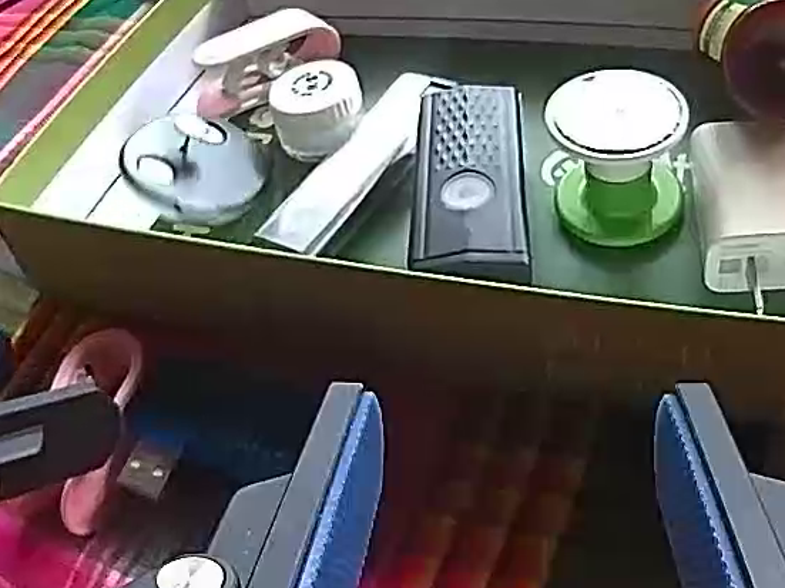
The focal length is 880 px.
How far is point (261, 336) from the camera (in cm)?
20.0
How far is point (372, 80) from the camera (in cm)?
27.9
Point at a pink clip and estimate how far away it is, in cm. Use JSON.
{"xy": [107, 355], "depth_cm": 18.5}
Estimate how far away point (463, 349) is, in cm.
18.2
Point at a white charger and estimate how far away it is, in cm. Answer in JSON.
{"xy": [757, 175], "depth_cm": 20.0}
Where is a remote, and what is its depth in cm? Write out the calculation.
Pixel: (472, 124)
Endpoints: (413, 180), (524, 184)
Size in pixels = √((524 − 413)² + (184 − 180)²) = 111 px
Actual size ≈ 2.7 cm
Depth = focal length × actual size / size in pixels = 880 × 2.7 / 111 = 21.4 cm
